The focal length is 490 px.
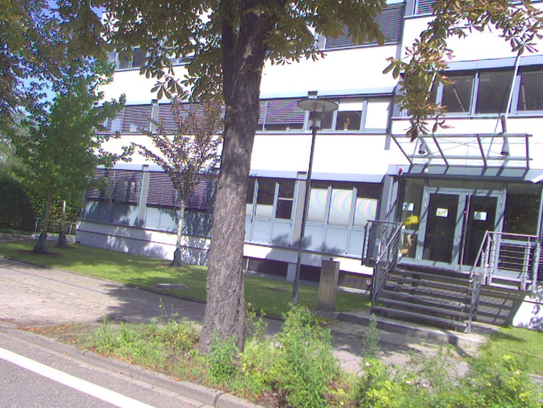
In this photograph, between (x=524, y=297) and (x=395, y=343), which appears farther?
(x=524, y=297)

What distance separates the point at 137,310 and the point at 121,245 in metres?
15.2

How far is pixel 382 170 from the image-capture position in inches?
688

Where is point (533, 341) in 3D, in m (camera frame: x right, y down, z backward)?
(5.42, 2.75, -10.39)

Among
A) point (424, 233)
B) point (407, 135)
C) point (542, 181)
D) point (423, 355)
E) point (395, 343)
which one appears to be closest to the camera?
point (407, 135)

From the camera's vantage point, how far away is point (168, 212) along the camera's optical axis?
22.0 metres

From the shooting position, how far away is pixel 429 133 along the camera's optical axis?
5.15 meters

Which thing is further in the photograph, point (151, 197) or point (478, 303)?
point (151, 197)

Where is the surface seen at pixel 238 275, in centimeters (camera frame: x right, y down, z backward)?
(-39, 80, -563)

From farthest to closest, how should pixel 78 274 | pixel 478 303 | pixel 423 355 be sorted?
pixel 78 274 > pixel 478 303 > pixel 423 355

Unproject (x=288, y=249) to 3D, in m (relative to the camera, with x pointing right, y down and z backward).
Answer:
(0.62, 1.69, -18.84)

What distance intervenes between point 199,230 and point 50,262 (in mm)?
7983

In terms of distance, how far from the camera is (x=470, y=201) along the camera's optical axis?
1447 centimetres

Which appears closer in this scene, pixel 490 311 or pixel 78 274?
pixel 78 274

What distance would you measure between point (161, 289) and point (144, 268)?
451 cm

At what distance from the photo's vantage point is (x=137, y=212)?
22.9 metres

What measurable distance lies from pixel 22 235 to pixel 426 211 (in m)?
21.2

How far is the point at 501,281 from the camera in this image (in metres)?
12.0

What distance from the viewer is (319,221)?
60.8ft

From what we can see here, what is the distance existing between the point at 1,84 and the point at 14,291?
5177 millimetres

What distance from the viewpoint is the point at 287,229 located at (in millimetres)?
19071

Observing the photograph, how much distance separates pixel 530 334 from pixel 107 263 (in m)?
12.3

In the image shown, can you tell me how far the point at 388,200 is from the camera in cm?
1727
